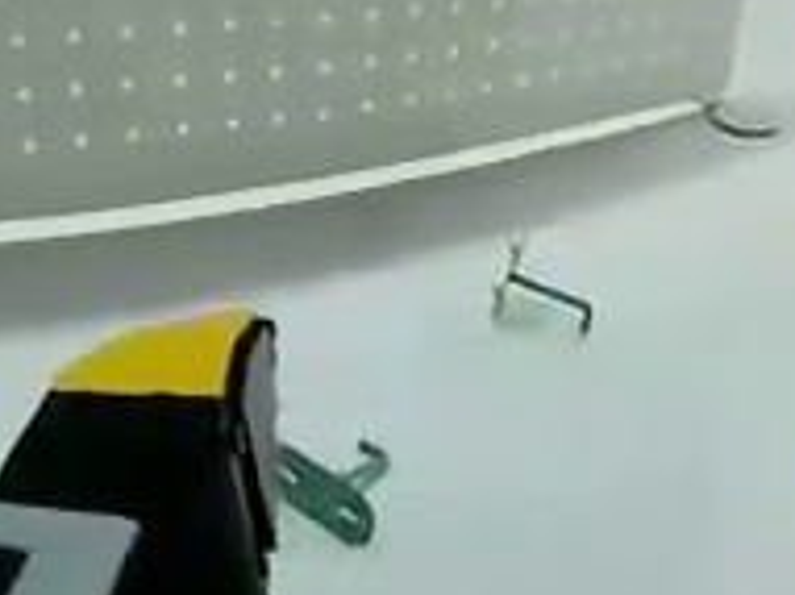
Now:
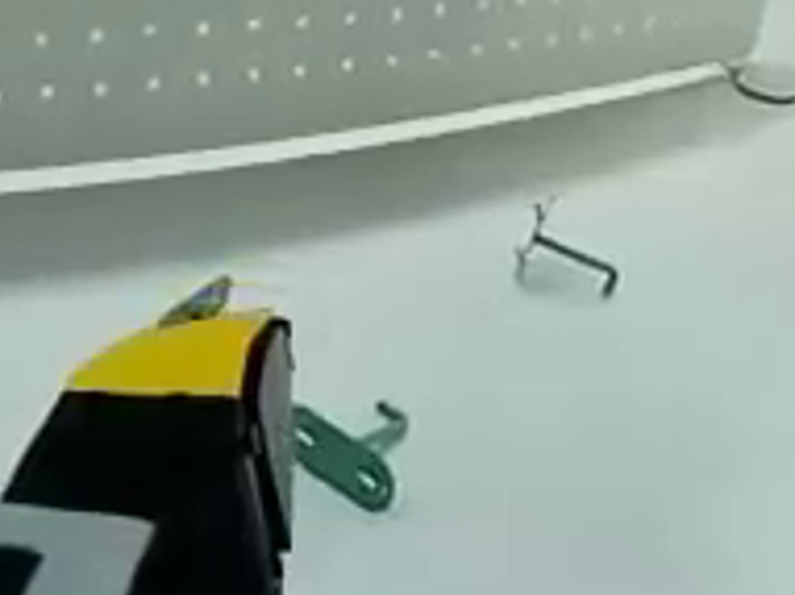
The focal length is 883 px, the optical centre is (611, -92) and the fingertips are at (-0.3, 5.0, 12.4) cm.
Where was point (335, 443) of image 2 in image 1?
[316, 479]
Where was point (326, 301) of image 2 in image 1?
[305, 345]
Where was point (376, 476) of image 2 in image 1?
[357, 511]
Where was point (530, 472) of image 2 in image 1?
[509, 504]
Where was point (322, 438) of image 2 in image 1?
[304, 475]
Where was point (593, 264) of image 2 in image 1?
[569, 301]
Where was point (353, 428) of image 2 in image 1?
[334, 465]
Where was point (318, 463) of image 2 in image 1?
[300, 498]
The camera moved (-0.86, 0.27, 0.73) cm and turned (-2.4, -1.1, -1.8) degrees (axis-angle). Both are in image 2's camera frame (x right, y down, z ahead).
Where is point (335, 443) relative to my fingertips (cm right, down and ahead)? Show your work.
Same point in image 1: (316, 479)
Lens distortion: too large to triangulate
Depth by eye ≈ 22.5 cm
Right of the camera ≈ -8.5 cm
Down from the camera ≈ 16.4 cm
From the fingertips = (right, down, depth) - fingertips = (-8.5, 16.4, 22.5) - (-0.3, 5.0, 12.4) = (-8.2, 11.4, 10.1) cm
Would closing now pinch that exact spot? no
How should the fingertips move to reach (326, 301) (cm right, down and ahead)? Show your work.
Same point in image 1: (305, 345)
Lens distortion: too large to triangulate
Depth by eye ≈ 31.7 cm
Right of the camera ≈ -11.5 cm
Down from the camera ≈ 15.8 cm
From the fingertips = (right, down, depth) - fingertips = (-11.5, 15.8, 31.7) - (-0.3, 5.0, 12.4) = (-11.2, 10.8, 19.3) cm
Would closing now pinch that exact spot? no
